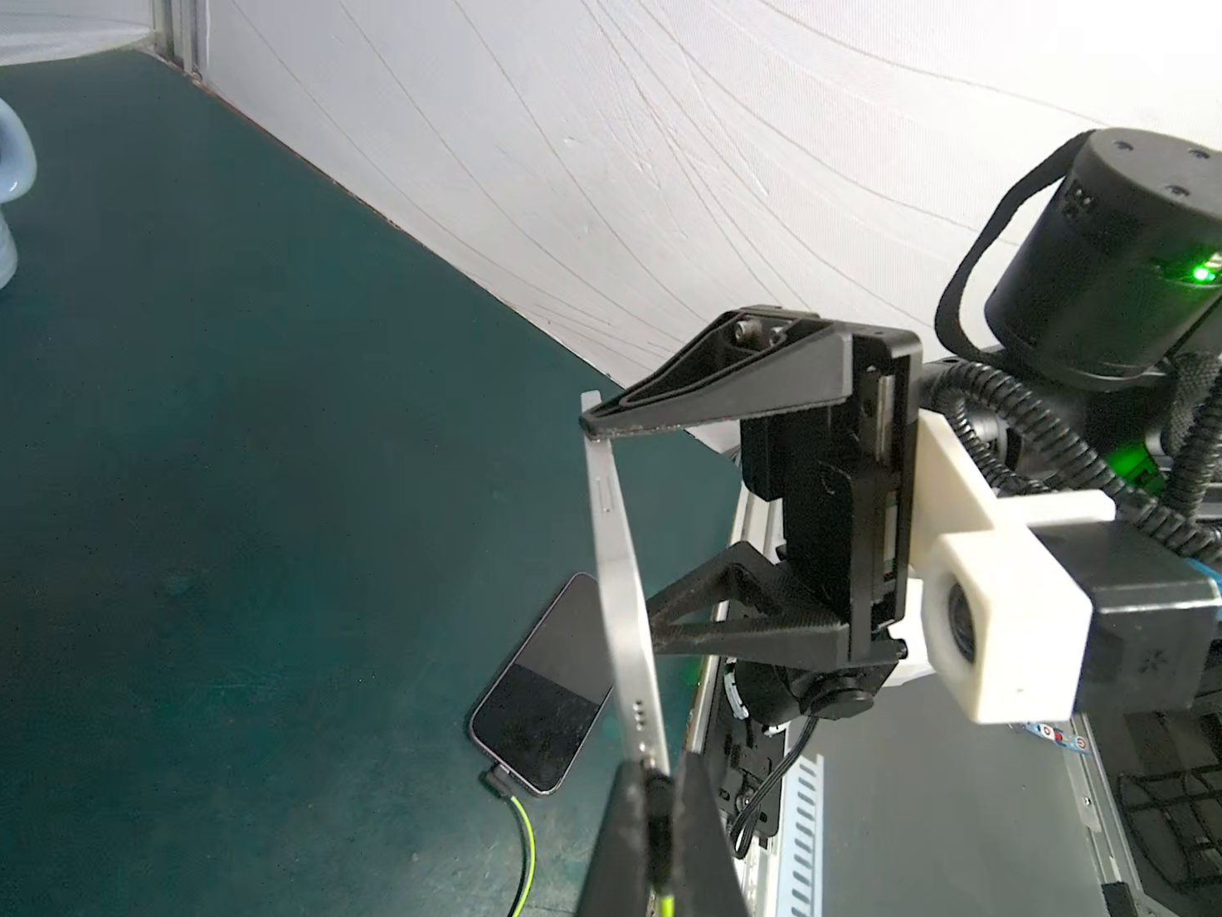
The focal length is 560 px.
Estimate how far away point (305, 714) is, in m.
0.31
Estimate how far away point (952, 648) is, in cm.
13.3
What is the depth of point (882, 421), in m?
0.18
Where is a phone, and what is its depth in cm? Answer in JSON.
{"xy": [534, 717], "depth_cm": 37.3}
